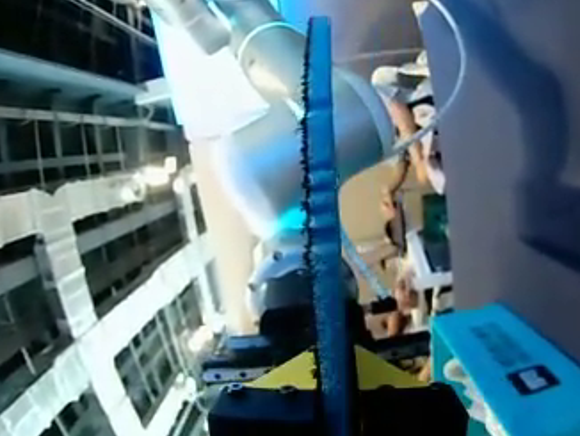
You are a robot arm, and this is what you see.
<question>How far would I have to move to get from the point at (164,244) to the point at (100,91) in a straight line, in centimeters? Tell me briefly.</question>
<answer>The 3D distance between the point at (164,244) and the point at (100,91) comes to 294.2 centimeters.</answer>
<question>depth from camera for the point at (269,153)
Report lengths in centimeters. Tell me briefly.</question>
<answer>The depth of the point at (269,153) is 35.4 centimeters.</answer>
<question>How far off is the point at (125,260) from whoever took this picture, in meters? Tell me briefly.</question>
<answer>In this image, the depth of the point at (125,260) is roughly 5.654 meters.</answer>
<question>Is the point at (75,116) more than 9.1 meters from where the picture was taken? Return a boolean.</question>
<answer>false</answer>
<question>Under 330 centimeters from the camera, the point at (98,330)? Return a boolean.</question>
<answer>false</answer>
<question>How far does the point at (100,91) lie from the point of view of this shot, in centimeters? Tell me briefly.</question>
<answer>The point at (100,91) lies at roughly 501.2 centimeters from the camera.</answer>
